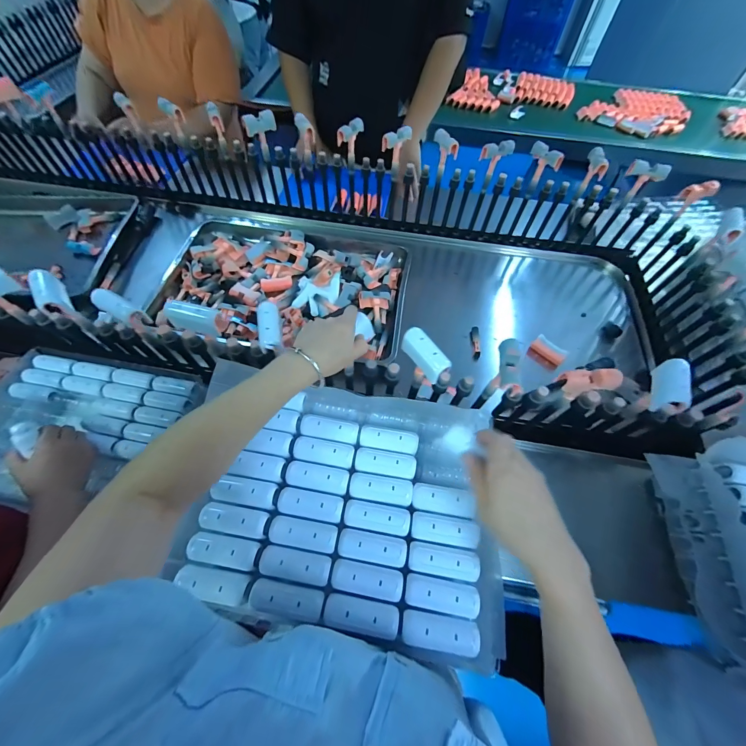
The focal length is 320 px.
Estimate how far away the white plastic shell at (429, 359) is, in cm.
44.6
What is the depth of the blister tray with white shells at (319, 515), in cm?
39.5
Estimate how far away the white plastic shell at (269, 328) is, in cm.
45.9
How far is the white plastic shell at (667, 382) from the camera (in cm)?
44.6
